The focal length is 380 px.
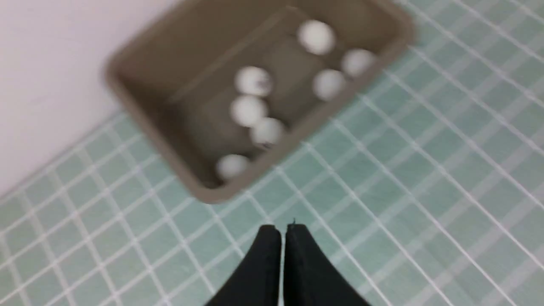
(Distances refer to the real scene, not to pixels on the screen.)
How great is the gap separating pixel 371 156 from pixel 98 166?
37.7 cm

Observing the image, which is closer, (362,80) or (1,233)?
(362,80)

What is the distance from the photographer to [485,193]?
0.419m

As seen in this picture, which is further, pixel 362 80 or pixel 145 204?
pixel 145 204

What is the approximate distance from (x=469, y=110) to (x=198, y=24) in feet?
1.132

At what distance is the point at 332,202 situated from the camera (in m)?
0.433

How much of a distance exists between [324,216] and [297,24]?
10.55 inches

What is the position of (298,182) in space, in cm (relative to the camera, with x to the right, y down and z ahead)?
(2.9, 2.9, 44.8)

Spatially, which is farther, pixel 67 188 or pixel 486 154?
pixel 67 188

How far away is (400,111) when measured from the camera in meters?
0.466

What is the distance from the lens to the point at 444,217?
0.414m

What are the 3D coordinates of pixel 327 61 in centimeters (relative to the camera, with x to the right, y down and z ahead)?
(7.0, -12.6, 50.2)

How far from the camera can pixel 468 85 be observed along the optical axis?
469 mm

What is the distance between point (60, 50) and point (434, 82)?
43.8cm

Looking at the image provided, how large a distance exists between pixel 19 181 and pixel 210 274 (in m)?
0.310

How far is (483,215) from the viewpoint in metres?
0.410

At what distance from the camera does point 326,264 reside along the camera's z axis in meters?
0.090

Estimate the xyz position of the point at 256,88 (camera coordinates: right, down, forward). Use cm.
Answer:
(-2.2, -8.8, 48.5)

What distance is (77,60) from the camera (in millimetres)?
451

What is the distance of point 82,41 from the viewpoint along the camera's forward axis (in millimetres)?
436

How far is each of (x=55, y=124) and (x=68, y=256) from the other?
172 mm
